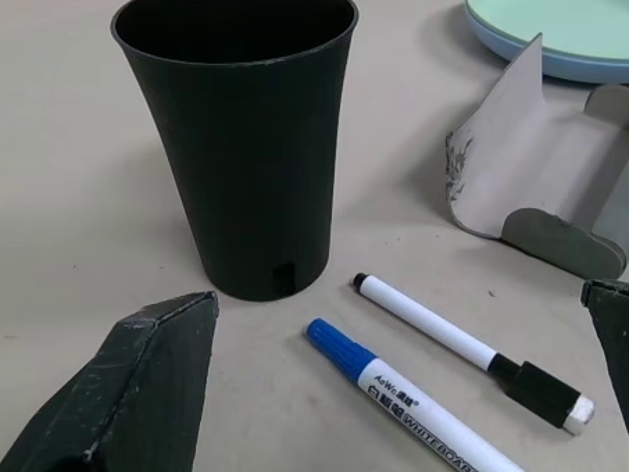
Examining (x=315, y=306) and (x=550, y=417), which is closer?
(x=550, y=417)

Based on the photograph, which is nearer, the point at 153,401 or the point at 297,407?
the point at 153,401

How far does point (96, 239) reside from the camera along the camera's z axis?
0.849 ft

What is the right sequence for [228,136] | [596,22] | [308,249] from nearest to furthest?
1. [228,136]
2. [308,249]
3. [596,22]

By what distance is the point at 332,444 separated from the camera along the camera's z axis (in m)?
0.183

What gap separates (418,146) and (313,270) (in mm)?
124

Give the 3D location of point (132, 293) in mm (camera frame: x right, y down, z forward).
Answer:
(-76, 25, 235)

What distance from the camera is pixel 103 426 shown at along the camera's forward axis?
0.062 metres

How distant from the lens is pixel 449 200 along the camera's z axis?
25.8 centimetres

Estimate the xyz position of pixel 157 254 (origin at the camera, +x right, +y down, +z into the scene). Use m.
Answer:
(-0.071, 0.009, 0.252)

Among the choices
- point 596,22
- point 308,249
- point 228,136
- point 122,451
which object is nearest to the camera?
point 122,451

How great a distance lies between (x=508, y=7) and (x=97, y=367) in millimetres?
472

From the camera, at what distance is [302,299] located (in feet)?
0.759

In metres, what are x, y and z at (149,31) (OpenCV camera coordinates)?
(-0.057, -0.071, 0.192)

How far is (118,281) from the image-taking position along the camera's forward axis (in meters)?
0.240

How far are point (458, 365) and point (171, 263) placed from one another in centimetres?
13.2

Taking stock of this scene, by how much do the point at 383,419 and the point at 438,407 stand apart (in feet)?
0.068

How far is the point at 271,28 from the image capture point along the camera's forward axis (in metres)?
0.208

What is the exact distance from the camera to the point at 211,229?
205 mm

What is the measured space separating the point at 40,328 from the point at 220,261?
0.076 metres

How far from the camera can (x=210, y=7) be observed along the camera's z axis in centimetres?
20.6

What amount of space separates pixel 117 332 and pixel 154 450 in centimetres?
1.7
